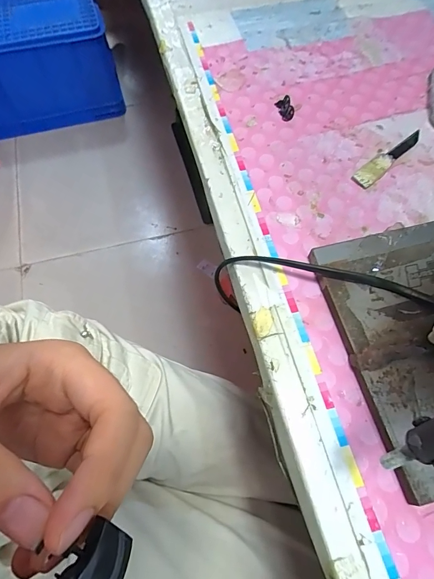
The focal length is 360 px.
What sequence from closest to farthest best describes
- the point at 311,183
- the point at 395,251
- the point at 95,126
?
the point at 395,251
the point at 311,183
the point at 95,126

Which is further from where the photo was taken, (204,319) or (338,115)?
(204,319)

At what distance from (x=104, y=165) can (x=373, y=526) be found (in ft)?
4.388

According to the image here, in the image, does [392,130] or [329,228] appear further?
[392,130]

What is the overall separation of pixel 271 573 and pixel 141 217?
39.10 inches

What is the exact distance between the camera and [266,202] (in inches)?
10.55

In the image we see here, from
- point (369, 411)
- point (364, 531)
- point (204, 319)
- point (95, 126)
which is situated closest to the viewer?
point (364, 531)

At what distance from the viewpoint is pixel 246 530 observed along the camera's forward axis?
41.0 centimetres

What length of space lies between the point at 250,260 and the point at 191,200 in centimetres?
108.6

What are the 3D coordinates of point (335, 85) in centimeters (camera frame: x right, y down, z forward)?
(10.8, -18.5, 33.1)

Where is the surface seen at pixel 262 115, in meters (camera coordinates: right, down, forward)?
(0.038, -0.147, 0.307)

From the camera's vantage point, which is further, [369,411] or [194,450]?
[194,450]

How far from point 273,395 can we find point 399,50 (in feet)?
1.159

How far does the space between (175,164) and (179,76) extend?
108.8cm

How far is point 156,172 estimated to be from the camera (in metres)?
1.355

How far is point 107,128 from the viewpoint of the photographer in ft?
4.505

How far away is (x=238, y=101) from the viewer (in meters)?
0.314

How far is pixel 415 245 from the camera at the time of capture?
241 mm

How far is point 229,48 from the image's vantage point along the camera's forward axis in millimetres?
345

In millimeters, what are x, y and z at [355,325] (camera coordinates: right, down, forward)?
(83, 22, 218)

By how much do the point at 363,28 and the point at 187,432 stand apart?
459mm

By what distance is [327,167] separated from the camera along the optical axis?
0.927ft

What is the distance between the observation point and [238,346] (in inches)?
38.65
